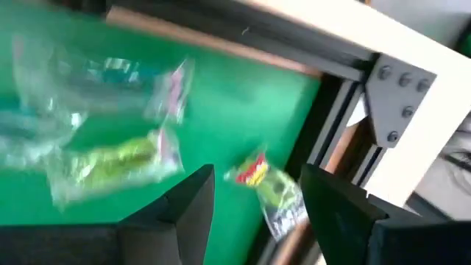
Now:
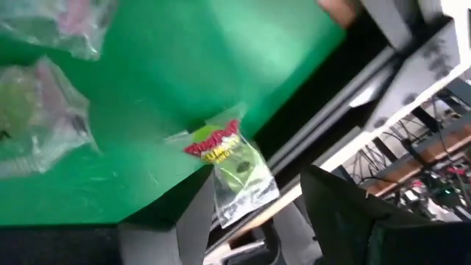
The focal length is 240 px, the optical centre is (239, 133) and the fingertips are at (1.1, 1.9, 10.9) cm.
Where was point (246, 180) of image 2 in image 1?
[281, 195]
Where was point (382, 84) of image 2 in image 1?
[365, 103]
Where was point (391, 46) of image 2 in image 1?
[351, 80]
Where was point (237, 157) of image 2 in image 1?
[270, 180]
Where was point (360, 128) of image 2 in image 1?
[376, 144]
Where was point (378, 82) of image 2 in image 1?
[362, 103]
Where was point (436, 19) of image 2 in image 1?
[371, 56]
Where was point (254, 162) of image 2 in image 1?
[284, 183]
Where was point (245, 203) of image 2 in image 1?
[287, 216]
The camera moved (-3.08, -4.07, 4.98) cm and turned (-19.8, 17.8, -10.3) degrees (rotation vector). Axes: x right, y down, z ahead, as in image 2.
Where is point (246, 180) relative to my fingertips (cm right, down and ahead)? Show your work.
Match in image 1: (281, 195)
Lens distortion: small
With the camera's turn undone = (281, 195) rotated by (19.8, -17.8, 10.3) degrees = (201, 110)
Shift in y = 110 - 180 = -70 px
Pixels from centre = 110 - 133 = -23 px
Depth = (focal length * move down - pixels from centre * move ahead) / shift = (240 * (-4.07) - (-23) * 4.98) / (-70) = (-976.8 - (-114.54)) / (-70) = -862.26 / (-70) = 12.3 cm
Right of the camera = (x - centre x) * depth / focal length = (246 - 239) * 12.3 / 240 = 0.4 cm
Down from the camera = (y - centre y) * depth / focal length = (180 - 133) * 12.3 / 240 = 2.4 cm
Offset = (right, down, depth) - fingertips = (0.4, 2.4, 12.3) - (1.1, 1.9, 10.9) = (-0.7, 0.5, 1.4) cm
Between the fingers? maybe
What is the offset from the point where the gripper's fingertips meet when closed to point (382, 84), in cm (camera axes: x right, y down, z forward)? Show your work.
Match in image 1: (365, 103)
Lens distortion: small
With the camera's turn undone = (365, 103) rotated by (19.8, -17.8, 10.3) degrees = (298, 37)
Shift in x = 298 - 382 = -84 px
Pixels from centre = 298 - 239 = 59 px
Depth = (focal length * move right - pixels from centre * move ahead) / shift = (240 * (-3.08) - 59 * 4.98) / (-84) = (-739.2 - 293.82) / (-84) = -1033.02 / (-84) = 12.3 cm
Right of the camera = (x - centre x) * depth / focal length = (382 - 239) * 12.3 / 240 = 7.3 cm
Down from the camera = (y - centre y) * depth / focal length = (84 - 133) * 12.3 / 240 = -2.5 cm
Offset = (right, down, depth) - fingertips = (7.3, -2.5, 12.3) - (1.1, 1.9, 10.9) = (6.2, -4.4, 1.4) cm
Between the fingers? no
